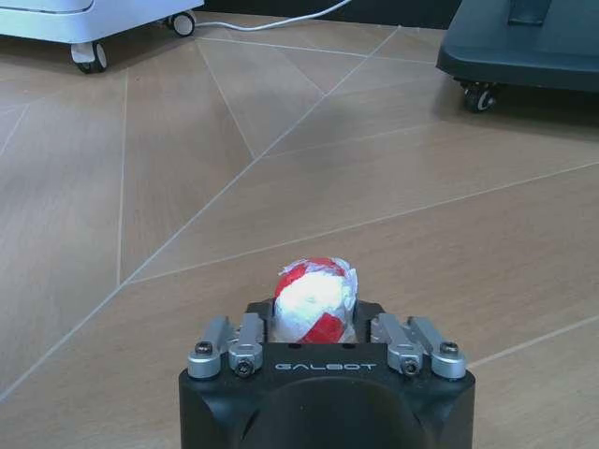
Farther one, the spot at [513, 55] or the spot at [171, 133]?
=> the spot at [171, 133]
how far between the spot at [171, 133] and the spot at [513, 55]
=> roughly 0.401 meters
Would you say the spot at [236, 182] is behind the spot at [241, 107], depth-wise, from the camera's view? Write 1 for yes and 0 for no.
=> 0
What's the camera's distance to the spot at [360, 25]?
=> I'd say 0.833 meters.
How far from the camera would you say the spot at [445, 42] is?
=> Maybe 0.422 meters.
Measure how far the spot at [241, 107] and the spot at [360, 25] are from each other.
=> Best guess: 0.486 meters.
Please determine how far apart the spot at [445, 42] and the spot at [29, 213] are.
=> About 0.479 meters.
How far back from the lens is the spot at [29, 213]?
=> About 0.347 meters.
